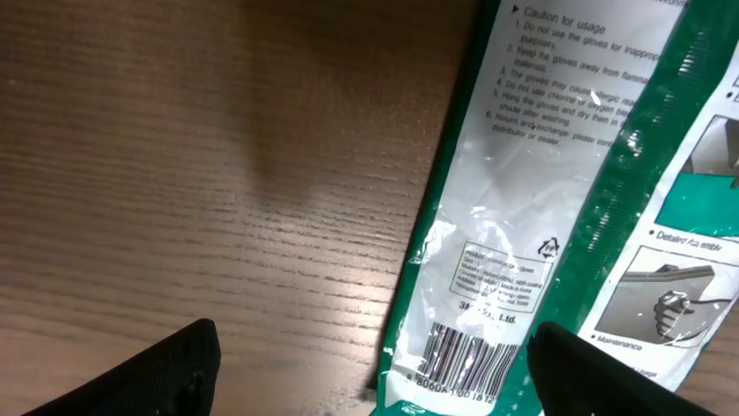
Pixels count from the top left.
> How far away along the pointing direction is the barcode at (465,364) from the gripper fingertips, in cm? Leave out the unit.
4.2
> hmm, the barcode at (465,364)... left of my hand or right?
right
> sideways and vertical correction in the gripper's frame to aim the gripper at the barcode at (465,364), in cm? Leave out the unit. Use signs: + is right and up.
4.0, -5.6
